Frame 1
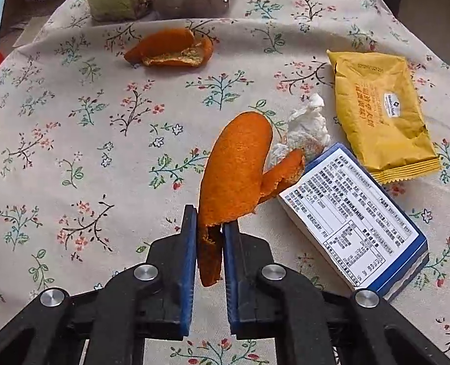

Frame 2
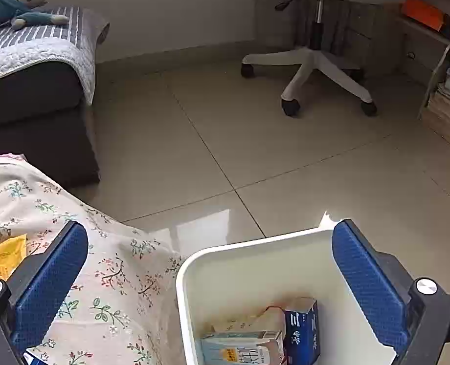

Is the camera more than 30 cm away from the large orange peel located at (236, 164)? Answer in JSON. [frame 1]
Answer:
{"result": false}
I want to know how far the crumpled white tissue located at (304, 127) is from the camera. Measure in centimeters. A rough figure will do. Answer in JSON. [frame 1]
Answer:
{"result_cm": 18}
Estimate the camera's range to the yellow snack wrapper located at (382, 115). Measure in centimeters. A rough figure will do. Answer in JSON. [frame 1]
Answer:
{"result_cm": 20}
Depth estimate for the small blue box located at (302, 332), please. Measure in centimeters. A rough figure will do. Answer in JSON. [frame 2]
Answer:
{"result_cm": 40}
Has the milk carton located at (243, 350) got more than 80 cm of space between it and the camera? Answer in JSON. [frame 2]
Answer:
{"result": false}
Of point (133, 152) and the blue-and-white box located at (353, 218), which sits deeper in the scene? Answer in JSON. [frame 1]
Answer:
{"result": "point (133, 152)"}
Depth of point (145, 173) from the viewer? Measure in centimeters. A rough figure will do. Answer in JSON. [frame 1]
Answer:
{"result_cm": 22}
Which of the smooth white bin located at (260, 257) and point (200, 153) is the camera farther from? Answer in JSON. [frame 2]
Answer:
{"result": "point (200, 153)"}
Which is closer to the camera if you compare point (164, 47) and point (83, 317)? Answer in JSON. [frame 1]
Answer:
{"result": "point (83, 317)"}
